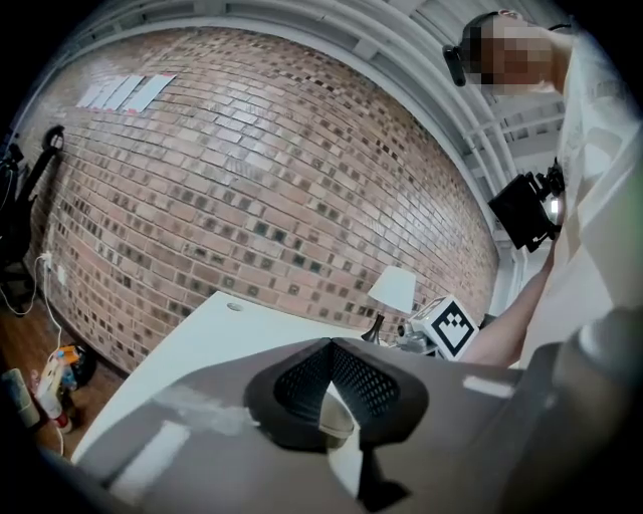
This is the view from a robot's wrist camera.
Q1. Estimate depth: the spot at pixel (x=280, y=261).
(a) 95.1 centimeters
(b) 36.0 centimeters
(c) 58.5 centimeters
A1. c

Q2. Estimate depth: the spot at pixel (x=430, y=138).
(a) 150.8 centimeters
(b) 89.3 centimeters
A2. b

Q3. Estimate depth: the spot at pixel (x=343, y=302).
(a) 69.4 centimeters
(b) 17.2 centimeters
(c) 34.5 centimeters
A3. a

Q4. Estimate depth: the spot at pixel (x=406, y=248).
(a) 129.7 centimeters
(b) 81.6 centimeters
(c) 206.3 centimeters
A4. b

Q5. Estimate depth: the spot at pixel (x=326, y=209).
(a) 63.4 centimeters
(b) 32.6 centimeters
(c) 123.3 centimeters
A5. a

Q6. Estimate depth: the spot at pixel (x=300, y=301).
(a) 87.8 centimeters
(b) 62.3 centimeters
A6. b

